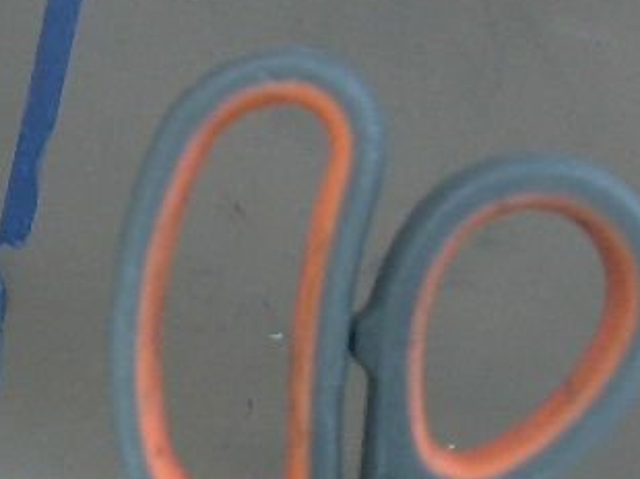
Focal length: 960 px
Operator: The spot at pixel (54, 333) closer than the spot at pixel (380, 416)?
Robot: Nope.
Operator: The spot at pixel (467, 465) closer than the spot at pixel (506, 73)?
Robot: Yep.
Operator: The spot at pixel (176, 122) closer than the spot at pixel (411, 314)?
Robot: Nope.
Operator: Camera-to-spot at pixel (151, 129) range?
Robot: 29.9 centimeters.
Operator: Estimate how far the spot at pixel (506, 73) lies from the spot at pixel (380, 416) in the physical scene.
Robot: 19.6 centimeters.
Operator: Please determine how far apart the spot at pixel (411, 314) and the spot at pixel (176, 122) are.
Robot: 16.7 centimeters.
